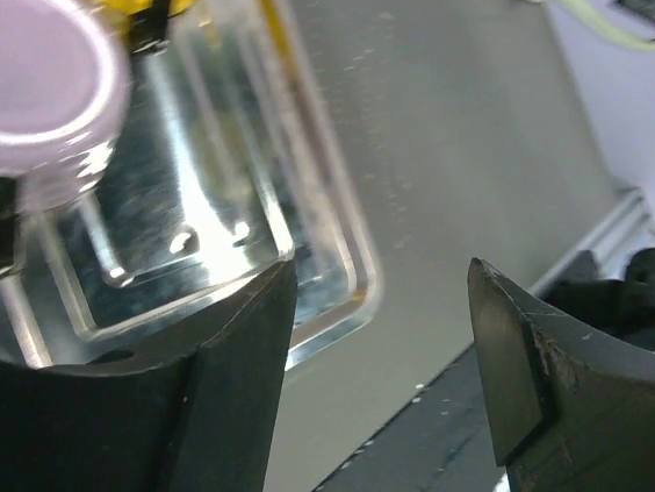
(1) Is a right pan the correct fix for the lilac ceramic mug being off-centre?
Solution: no
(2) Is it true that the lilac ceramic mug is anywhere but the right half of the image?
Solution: yes
